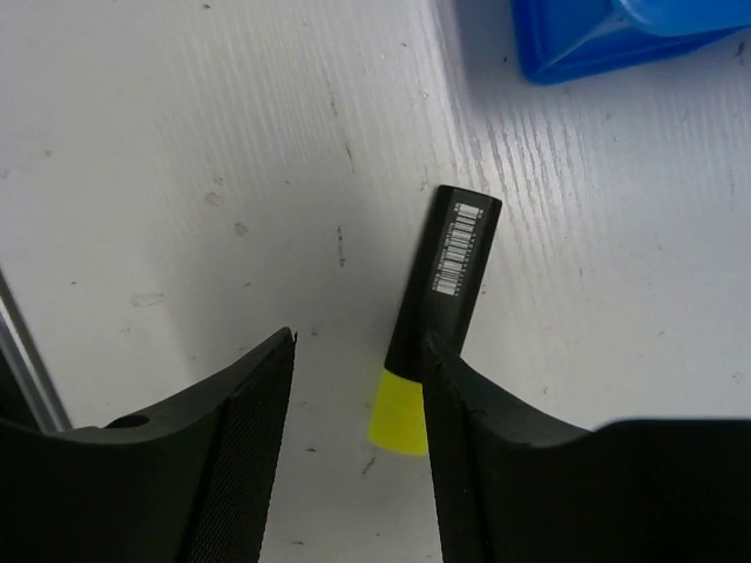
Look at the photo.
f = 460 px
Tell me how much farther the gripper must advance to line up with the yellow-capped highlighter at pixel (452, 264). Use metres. 0.032 m
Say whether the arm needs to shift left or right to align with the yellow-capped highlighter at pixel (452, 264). Right
